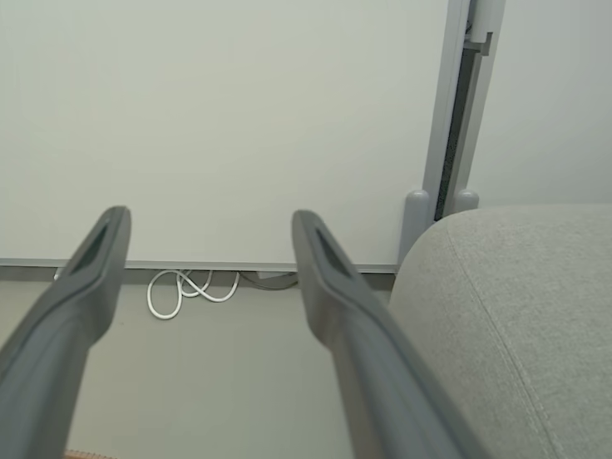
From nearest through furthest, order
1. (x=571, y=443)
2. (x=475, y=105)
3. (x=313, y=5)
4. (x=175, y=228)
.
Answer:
(x=571, y=443)
(x=313, y=5)
(x=475, y=105)
(x=175, y=228)

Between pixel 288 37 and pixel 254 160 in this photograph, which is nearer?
pixel 288 37

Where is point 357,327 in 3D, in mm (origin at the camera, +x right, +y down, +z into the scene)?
(8, 17, 76)

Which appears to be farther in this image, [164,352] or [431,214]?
[431,214]

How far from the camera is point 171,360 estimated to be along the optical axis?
0.71m

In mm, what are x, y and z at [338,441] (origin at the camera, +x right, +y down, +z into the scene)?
(41, 302, 618)

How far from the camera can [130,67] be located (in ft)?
2.04

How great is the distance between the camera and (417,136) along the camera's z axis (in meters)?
0.72

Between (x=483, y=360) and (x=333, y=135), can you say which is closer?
(x=483, y=360)

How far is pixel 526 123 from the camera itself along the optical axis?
0.72 m

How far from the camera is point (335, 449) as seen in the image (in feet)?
2.00

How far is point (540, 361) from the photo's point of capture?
316 millimetres

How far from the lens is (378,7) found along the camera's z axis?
611mm

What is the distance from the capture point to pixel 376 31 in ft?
2.06

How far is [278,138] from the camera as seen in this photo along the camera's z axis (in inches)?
27.80

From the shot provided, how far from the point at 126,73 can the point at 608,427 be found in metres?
0.70

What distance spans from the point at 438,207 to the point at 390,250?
118 millimetres

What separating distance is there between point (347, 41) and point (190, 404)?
62.1 centimetres

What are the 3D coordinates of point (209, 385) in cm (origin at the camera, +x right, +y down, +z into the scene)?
(-16.2, 26.2, 67.6)

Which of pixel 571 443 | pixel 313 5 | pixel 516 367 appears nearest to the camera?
pixel 571 443

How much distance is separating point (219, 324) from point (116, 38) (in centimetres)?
55.7

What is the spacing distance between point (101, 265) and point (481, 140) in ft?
2.45

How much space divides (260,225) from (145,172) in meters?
0.24
